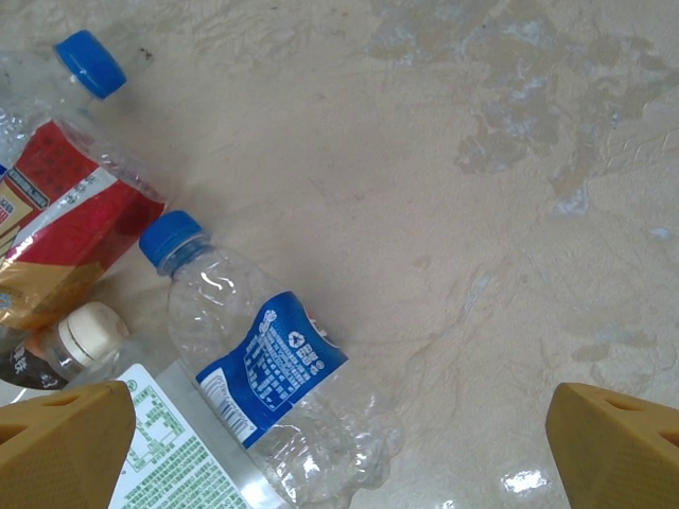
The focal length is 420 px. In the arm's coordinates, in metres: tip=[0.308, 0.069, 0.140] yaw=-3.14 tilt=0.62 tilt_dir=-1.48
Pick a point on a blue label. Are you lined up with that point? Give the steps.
Blue label: at (283, 357)
Going straight down, the gripper lands at: (356, 352)
Error right in the image ≈ -0.028 m
Error up in the image ≈ 0.002 m
Image right, in the arm's axes = (cos(yaw), sin(yaw)) = (cos(-3.14), sin(-3.14)) = (-1.000, -0.002)
Image up, in the arm's axes = (-sin(yaw), cos(yaw)) = (0.002, -1.000)
Move = error right · image right + error up · image up = -0.028 · (-1.000, -0.002) + 0.002 · (0.002, -1.000) = (0.028, -0.002) m
New position = tip + move = (0.308, 0.069) + (0.028, -0.002) = (0.336, 0.067) m
Distance to move = √(0.028² + (-0.002)²) = 0.028 m
Lined up (within 0.02 m)? 0.028 ≥ 0.02, so no
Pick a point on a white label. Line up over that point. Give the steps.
White label: at (171, 471)
Going straight down, the gripper lands at: (356, 352)
Error right in the image ≈ -0.078 m
Error up in the image ≈ -0.048 m
Image right, in the arm's axes = (cos(yaw), sin(yaw)) = (cos(-3.14), sin(-3.14)) = (-1.000, -0.002)
Image up, in the arm's axes = (-sin(yaw), cos(yaw)) = (0.002, -1.000)
Move = error right · image right + error up · image up = -0.078 · (-1.000, -0.002) + (-0.048) · (0.002, -1.000) = (0.078, 0.048) m
New position = tip + move = (0.308, 0.069) + (0.078, 0.048) = (0.386, 0.117) m
Distance to move = √(0.078² + 0.048²) = 0.092 m
Already lined up (within 0.02 m)? 0.092 ≥ 0.02, so no
